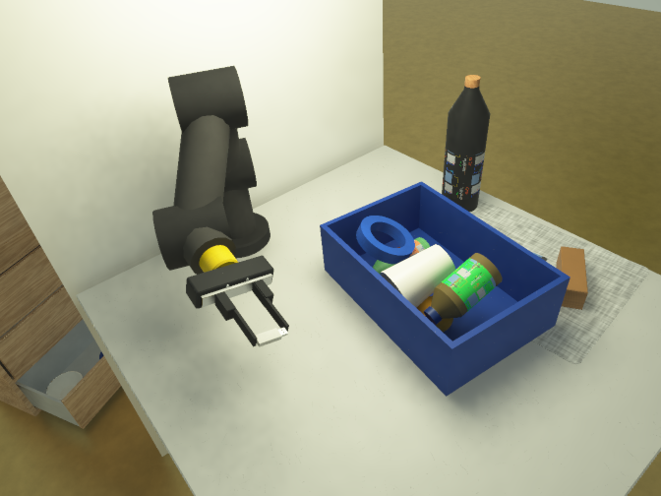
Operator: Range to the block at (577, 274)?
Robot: 93.1cm
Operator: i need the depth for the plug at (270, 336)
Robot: 71.4cm
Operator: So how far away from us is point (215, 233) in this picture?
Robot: 80.7cm
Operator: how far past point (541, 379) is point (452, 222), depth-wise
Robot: 20.9cm
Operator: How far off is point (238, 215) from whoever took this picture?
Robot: 107.8cm
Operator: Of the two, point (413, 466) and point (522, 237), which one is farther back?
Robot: point (522, 237)
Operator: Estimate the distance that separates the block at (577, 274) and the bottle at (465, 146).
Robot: 34.8cm
